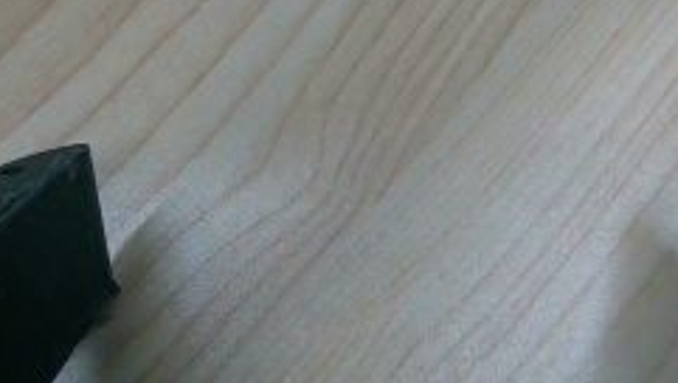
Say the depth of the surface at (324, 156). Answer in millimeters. 103 mm.
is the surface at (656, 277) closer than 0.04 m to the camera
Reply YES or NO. NO.
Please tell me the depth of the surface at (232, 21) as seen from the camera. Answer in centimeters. 11.3 cm.
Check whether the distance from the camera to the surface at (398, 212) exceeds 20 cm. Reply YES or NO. NO.
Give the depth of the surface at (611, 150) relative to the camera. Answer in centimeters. 10.2 cm.
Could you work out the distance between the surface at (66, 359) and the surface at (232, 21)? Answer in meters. 0.066 m.
